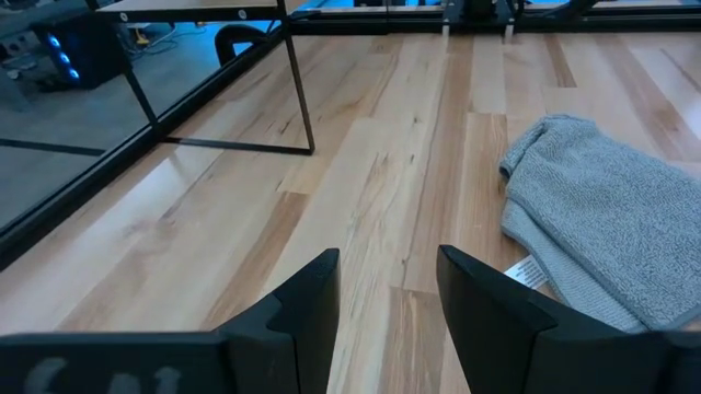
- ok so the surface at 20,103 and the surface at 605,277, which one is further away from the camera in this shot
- the surface at 20,103
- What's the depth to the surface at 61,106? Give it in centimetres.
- 248 cm
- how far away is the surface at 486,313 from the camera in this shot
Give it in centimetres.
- 7 cm
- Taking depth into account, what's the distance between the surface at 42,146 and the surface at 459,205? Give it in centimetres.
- 267 cm
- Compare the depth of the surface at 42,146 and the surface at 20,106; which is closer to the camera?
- the surface at 42,146
